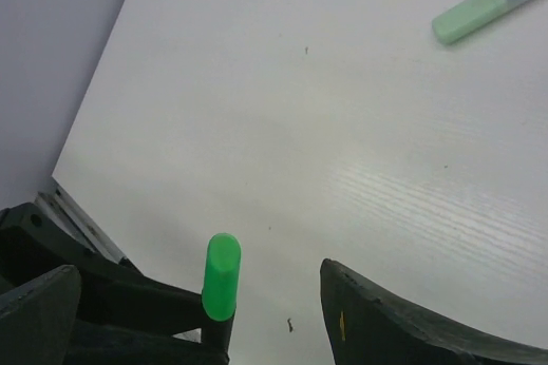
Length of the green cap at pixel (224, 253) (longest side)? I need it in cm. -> ~4.2 centimeters
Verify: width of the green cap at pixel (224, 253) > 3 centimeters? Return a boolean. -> false
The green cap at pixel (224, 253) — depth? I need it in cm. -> ~18.6 centimeters
